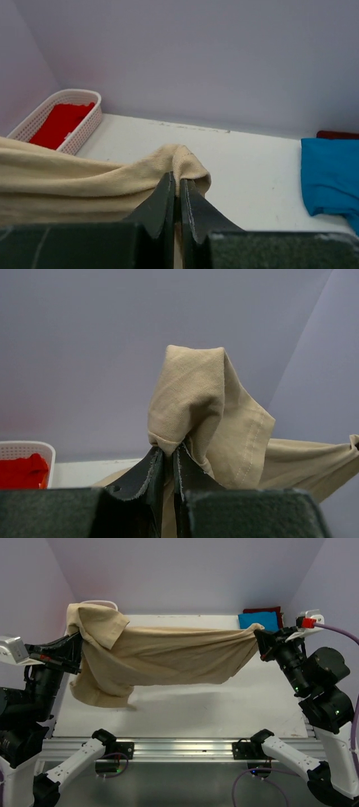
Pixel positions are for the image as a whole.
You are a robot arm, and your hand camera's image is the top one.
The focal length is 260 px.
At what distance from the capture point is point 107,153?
855 millimetres

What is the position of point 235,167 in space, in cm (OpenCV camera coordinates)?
(15.6, 9.4, 73.0)

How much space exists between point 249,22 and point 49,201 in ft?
1.951

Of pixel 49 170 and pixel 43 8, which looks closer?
pixel 49 170

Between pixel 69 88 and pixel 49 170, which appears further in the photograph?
pixel 69 88

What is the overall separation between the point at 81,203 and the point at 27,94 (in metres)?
0.929

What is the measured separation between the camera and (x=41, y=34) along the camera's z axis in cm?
88.0

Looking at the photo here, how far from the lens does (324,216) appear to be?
1.929 feet

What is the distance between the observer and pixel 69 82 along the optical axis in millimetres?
1005

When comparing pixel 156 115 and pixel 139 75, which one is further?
pixel 156 115

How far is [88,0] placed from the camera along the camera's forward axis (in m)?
0.723

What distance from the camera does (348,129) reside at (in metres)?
0.714

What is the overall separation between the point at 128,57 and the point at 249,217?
22.87 inches

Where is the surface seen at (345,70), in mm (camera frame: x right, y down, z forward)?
(391, -150, 609)

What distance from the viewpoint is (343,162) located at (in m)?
0.608

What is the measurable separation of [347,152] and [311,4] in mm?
352

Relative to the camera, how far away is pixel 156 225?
0.245ft
